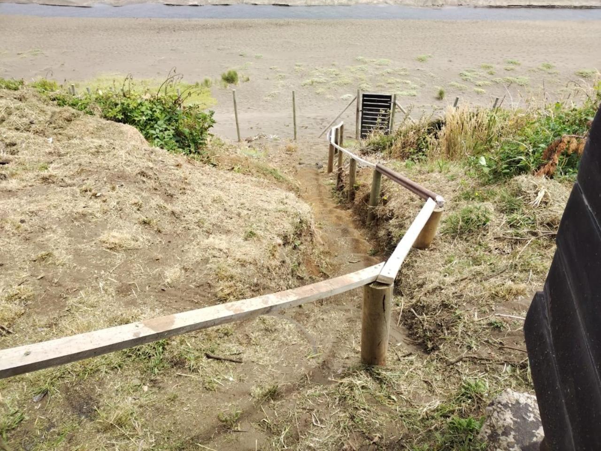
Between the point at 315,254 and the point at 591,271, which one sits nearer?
the point at 591,271

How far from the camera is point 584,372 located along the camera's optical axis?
84 cm

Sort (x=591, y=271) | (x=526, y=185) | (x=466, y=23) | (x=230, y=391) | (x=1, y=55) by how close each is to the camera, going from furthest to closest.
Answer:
(x=466, y=23), (x=1, y=55), (x=526, y=185), (x=230, y=391), (x=591, y=271)

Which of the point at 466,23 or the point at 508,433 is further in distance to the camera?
the point at 466,23

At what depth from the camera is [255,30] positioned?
26.7 meters

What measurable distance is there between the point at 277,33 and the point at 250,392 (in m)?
27.4

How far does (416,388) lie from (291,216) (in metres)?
2.80

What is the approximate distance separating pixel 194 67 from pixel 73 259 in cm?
1981

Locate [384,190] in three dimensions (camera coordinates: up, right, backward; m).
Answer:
(0.54, 1.31, -6.21)

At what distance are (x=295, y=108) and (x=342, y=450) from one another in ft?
48.7

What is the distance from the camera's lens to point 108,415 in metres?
2.24

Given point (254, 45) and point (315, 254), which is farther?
point (254, 45)

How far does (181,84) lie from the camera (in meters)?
17.9

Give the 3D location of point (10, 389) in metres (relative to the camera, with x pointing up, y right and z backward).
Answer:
(-0.96, -1.70, -2.35)

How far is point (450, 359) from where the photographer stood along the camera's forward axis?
9.36 feet

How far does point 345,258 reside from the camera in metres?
5.43

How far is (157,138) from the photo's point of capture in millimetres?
7078

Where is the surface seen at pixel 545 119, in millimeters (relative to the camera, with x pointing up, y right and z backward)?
(1530, 3529, -5766)

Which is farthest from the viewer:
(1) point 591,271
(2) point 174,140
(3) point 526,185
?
(2) point 174,140

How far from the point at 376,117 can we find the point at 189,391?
11955 millimetres

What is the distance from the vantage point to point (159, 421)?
226 cm

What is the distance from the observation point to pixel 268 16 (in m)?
30.3

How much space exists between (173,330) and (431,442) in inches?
59.4
